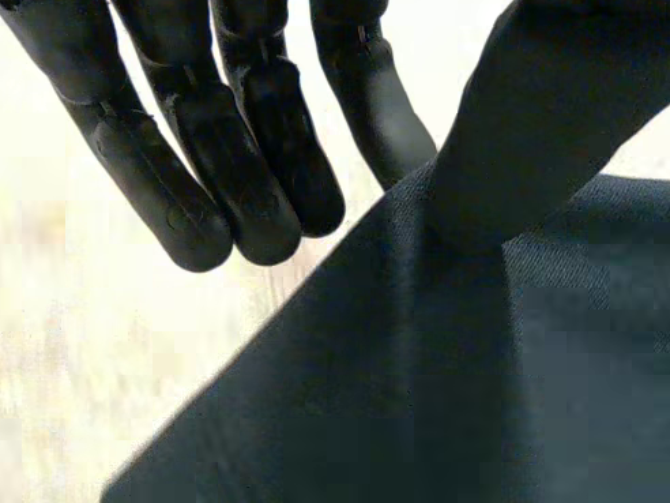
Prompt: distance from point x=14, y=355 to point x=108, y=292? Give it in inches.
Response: ~4.8 in

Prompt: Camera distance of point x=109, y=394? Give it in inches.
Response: Looks like 24.5 in.

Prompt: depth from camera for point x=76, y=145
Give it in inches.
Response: Looks like 24.5 in.

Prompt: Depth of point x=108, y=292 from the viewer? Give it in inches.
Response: I'd estimate 24.7 in.

